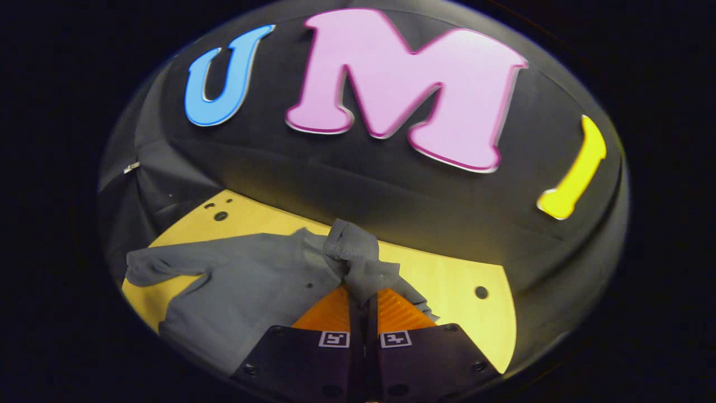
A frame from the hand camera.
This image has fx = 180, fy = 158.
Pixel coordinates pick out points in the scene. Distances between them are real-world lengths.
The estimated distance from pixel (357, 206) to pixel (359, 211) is 2.0 cm.
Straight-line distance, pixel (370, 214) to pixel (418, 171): 16.8 cm.
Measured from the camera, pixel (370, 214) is 41.3 cm away.
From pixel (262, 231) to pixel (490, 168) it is 57.4 cm.
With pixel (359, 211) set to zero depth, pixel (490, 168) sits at -17.5 cm.
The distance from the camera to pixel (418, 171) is 29.4 cm.
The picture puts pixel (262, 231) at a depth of 46.0 cm.
